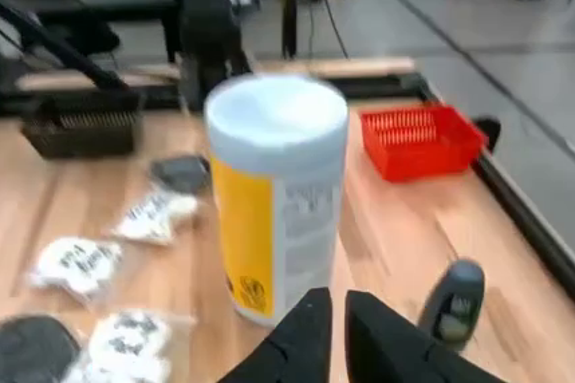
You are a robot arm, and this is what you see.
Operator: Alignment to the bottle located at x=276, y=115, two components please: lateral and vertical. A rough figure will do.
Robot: left 25 millimetres / up 23 millimetres
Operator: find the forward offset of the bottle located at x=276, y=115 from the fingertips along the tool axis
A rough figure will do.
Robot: about 220 millimetres
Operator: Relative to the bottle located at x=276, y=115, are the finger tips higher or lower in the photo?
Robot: lower
